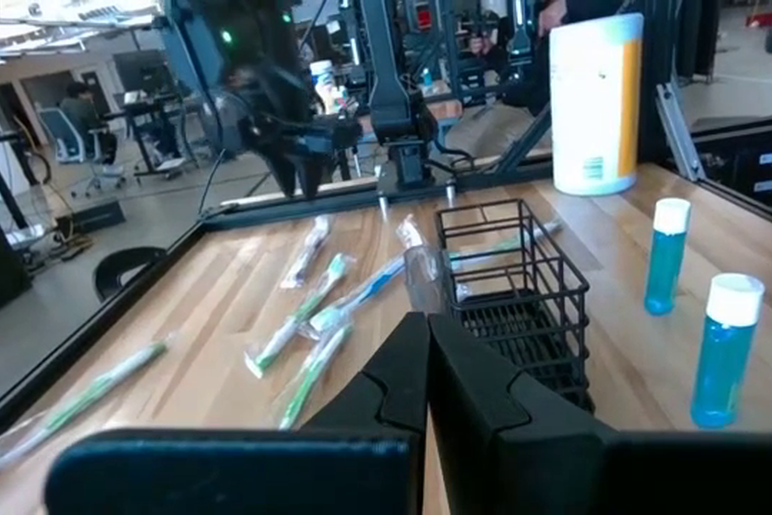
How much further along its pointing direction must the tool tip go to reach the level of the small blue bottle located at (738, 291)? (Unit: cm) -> Approximately 12.2 cm.
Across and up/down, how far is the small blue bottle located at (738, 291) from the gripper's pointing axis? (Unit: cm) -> Right 17.4 cm and down 4.0 cm.
